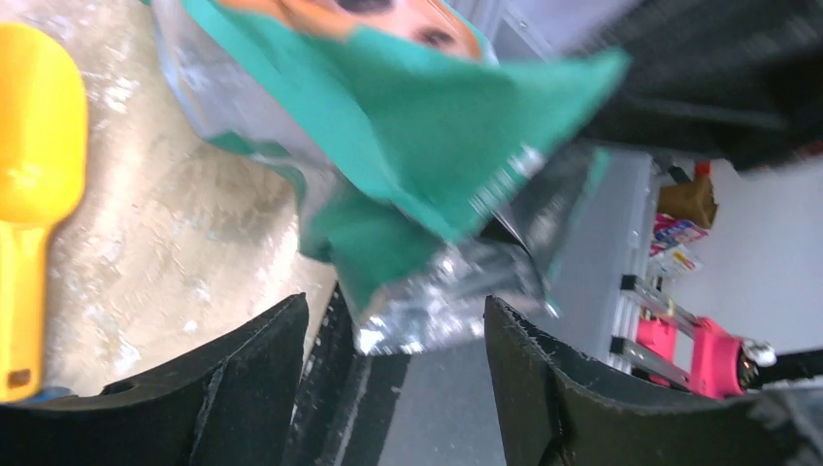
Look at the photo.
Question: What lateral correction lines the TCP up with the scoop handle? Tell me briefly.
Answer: Should be 9.4 inches left.

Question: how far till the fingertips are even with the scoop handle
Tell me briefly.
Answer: About 3.6 inches, forward only.

